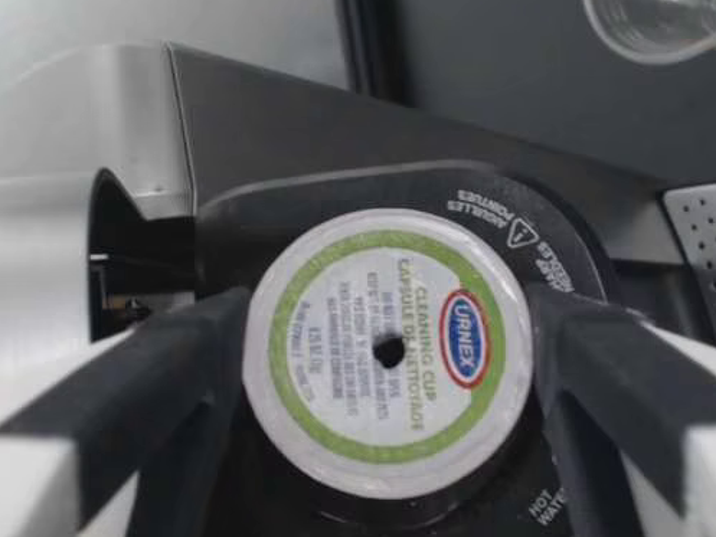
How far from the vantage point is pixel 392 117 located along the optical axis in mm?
318

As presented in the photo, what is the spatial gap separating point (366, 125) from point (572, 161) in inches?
4.37

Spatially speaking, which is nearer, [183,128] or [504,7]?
[183,128]

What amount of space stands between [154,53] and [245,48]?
45.4cm

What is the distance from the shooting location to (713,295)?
37.7 centimetres

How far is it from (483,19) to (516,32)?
0.029 m

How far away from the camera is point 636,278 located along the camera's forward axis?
14.92 inches

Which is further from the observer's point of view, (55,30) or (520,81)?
(55,30)

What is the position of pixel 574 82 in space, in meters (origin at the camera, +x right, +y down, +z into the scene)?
(0.112, -0.096, 0.472)

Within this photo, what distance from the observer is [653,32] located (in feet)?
1.246

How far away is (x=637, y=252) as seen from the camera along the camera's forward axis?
37.3 centimetres

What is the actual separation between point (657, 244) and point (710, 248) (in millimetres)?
21

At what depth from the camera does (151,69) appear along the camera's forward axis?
278mm

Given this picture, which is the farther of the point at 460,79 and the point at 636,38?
the point at 460,79

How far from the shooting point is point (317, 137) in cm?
29.5

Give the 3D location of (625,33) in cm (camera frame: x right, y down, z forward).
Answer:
(11.0, -9.7, 37.5)

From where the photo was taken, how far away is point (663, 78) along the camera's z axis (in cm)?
43.0

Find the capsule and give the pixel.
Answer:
(386, 353)
